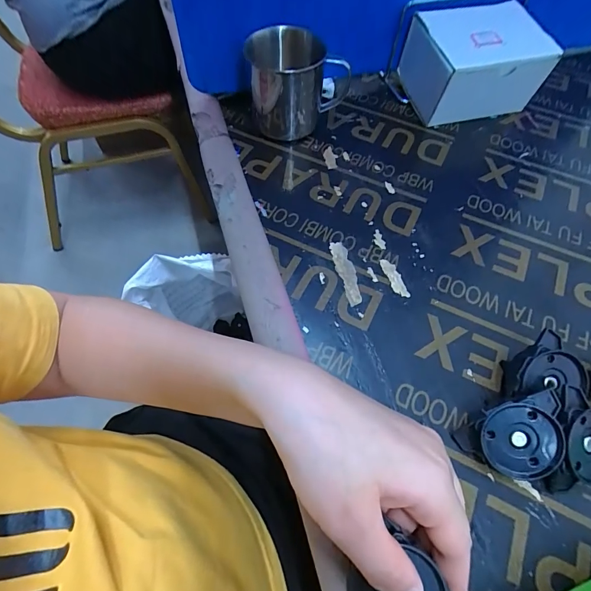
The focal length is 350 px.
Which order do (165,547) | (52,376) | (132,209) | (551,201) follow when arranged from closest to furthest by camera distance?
(165,547) < (52,376) < (551,201) < (132,209)

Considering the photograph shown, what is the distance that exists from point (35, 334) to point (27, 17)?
0.880 meters

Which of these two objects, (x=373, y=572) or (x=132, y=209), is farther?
(x=132, y=209)

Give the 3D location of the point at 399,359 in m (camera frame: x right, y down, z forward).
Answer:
(0.072, 0.044, 0.242)

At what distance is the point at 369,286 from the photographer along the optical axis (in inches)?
10.69

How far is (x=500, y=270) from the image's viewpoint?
11.00 inches

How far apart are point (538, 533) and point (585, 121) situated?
15.90 inches

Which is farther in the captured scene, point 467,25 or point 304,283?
point 467,25

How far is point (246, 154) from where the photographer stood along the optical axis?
13.45 inches

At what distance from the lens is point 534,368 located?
0.220 m

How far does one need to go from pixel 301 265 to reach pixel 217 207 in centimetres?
9.6

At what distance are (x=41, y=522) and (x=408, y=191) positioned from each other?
356 mm

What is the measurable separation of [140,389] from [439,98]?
36.0cm

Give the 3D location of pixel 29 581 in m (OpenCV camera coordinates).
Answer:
(-0.143, 0.154, 0.188)

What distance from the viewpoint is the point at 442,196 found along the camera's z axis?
1.039 feet

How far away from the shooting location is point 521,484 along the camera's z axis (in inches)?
8.13

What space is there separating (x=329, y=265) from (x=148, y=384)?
0.518 feet

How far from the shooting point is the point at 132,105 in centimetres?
86.2

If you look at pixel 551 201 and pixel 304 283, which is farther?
pixel 551 201

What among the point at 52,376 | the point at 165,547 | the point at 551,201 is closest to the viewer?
the point at 165,547

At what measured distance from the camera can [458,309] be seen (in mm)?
263

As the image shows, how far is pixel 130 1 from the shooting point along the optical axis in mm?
766

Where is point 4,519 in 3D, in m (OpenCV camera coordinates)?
(-0.156, 0.120, 0.188)
